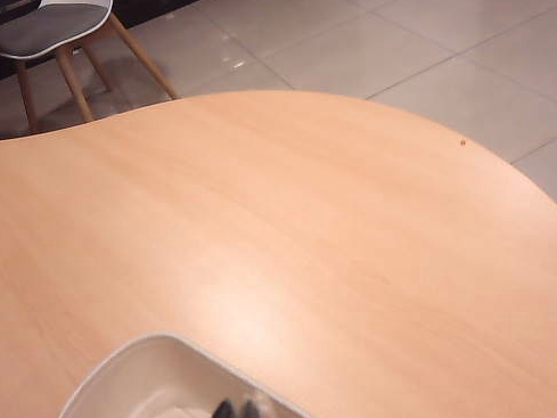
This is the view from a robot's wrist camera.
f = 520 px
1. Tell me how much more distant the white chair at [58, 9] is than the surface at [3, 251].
~1.44 meters
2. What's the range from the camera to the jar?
I don't see a jar.
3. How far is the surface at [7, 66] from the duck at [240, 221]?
I can't spot any duck.
